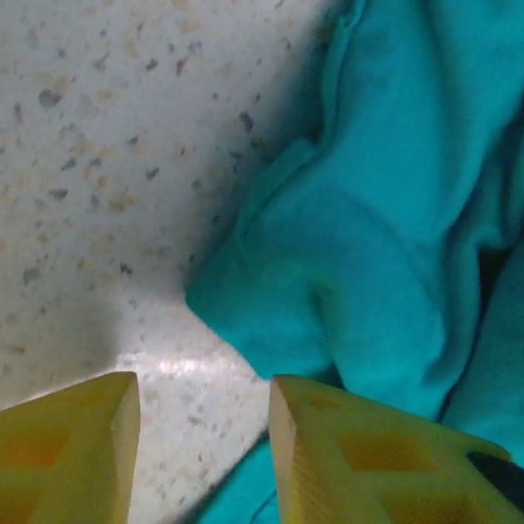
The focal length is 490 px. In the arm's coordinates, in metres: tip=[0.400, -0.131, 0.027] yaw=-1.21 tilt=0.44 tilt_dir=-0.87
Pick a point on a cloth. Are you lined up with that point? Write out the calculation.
Cloth: pixel (451, 163)
Going straight down, the gripper lands at: (178, 362)
Gap right in the picture ≈ 0.062 m
Gap up in the picture ≈ 0.040 m
Picture right, in the arm's axes = (cos(yaw), sin(yaw)) = (cos(-1.21), sin(-1.21)) = (0.353, -0.936)
Picture up, in the arm's axes = (-sin(yaw), cos(yaw)) = (0.936, 0.353)
Move = gap right * picture right + gap up * picture up = 0.062 * (0.353, -0.936) + 0.040 * (0.936, 0.353) = (0.059, -0.044) m
Goal = tip + move = (0.400, -0.131) + (0.059, -0.044) = (0.459, -0.175) m
Length of the move = sqrt(0.059^2 + (-0.044)^2) = 0.074 m
Lined up (within 0.02 m)? 0.074 >= 0.02, so no
